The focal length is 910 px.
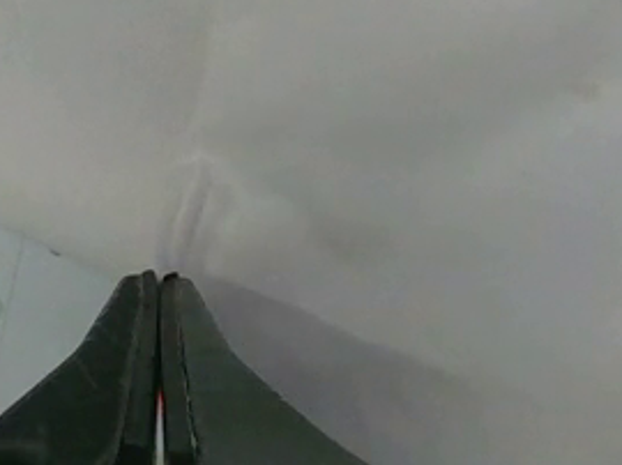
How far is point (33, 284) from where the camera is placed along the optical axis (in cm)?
19.1

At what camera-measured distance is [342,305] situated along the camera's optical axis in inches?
6.84

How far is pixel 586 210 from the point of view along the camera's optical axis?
16.2 cm

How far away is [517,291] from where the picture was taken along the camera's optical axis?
0.168 meters

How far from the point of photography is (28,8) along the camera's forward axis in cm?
17.7

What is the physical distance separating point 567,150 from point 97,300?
0.316 ft

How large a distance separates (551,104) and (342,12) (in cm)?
3.8

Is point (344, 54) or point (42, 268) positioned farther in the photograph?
point (42, 268)

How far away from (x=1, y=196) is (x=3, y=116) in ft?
0.057

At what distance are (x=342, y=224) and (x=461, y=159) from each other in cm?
2.4

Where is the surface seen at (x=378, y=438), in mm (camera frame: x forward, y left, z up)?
(177, -12, -39)

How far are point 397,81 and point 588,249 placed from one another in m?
0.044

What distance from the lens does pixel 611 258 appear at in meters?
0.164

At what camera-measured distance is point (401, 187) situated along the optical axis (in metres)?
0.166

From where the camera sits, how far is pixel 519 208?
0.537ft

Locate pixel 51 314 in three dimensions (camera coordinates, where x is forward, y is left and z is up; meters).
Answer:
(0.191, 0.056, -0.018)

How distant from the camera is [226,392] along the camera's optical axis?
96mm

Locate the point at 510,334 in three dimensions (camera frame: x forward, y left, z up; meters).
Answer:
(0.170, -0.035, -0.018)
